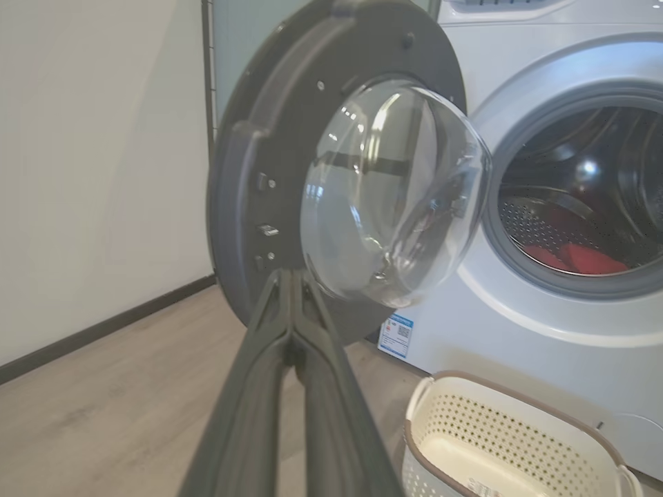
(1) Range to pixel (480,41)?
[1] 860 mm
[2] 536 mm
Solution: [2]
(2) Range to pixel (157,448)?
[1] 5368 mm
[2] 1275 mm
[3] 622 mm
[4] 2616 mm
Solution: [3]
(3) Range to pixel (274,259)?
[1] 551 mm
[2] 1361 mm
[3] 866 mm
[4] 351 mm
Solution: [4]
